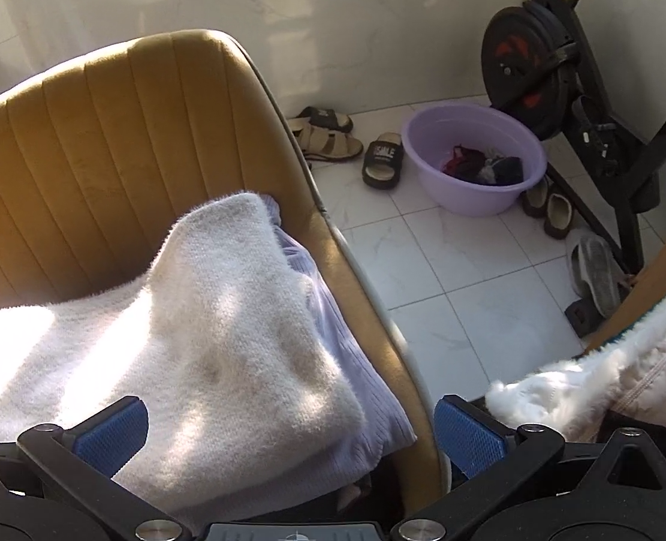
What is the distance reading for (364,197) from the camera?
138.6 cm

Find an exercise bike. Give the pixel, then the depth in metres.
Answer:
[582, 74], 1.072 metres

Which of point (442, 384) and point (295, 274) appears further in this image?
point (442, 384)

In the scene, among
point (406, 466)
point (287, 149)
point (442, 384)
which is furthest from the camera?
point (442, 384)

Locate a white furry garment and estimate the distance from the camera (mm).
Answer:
[630,367], 404 mm

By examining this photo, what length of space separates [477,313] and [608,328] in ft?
1.163

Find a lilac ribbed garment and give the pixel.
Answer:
(349, 355)

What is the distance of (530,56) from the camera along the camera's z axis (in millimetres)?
1227

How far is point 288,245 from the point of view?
0.390 m

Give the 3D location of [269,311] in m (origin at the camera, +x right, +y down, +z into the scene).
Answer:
(-0.047, 0.030, 0.330)

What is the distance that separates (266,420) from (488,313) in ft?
3.168

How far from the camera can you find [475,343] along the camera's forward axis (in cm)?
109.8

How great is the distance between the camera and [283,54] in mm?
1434

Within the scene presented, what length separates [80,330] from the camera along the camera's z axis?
14.75 inches

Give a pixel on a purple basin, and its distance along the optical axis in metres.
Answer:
[475,158], 1.447 metres

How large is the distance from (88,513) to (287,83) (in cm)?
163.3

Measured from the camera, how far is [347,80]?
1.577 meters

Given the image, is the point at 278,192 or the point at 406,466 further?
the point at 278,192

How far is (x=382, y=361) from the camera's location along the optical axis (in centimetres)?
38.5

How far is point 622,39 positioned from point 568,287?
2.980ft

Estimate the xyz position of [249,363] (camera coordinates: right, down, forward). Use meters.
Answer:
(-0.059, 0.065, 0.312)
